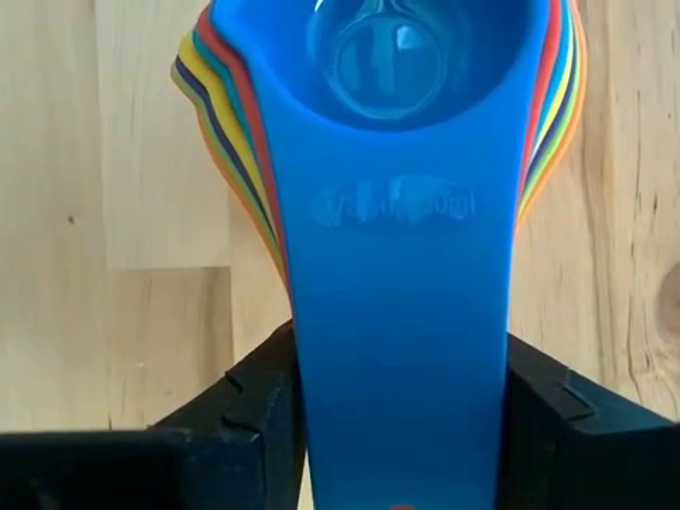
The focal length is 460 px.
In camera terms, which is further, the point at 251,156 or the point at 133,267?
the point at 133,267

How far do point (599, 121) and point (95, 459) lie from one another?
0.174 metres

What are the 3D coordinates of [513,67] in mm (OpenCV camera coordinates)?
(27, -29, 72)

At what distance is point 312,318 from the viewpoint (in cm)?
7.4

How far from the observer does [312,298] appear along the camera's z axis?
0.073 m

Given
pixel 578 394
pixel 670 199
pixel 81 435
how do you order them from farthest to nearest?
pixel 670 199 > pixel 578 394 > pixel 81 435

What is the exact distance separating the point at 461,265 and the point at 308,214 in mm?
25

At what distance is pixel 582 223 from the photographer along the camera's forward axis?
157mm

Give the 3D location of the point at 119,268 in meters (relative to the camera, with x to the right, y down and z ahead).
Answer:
(-0.076, 0.005, 0.158)

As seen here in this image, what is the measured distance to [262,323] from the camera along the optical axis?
15.8 centimetres

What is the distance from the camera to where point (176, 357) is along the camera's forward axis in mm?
158

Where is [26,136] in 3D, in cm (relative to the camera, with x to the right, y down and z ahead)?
(-10.8, -4.1, 15.8)

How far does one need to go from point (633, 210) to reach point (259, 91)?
0.141 metres

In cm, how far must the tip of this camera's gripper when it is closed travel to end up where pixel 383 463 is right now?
3.6

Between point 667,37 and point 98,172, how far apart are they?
0.659ft

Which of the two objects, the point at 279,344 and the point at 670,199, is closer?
the point at 279,344

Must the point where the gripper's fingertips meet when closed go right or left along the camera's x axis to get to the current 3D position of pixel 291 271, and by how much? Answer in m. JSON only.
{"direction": "left", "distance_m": 0.019}

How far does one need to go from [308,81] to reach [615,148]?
12.7cm

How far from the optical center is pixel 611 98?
156 mm

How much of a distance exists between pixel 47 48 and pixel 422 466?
0.579 feet

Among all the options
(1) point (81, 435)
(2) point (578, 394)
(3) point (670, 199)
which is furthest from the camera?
(3) point (670, 199)

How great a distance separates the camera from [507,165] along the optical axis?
2.77 inches

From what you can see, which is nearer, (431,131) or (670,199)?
(431,131)

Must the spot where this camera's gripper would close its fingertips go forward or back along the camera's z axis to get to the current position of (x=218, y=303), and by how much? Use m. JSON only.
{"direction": "forward", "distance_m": 0.049}

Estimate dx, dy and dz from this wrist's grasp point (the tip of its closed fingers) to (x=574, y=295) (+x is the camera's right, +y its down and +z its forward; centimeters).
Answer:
(6.9, -0.5, 4.8)

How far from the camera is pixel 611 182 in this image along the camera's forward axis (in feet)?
0.513

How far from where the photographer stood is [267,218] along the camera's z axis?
7.9 centimetres
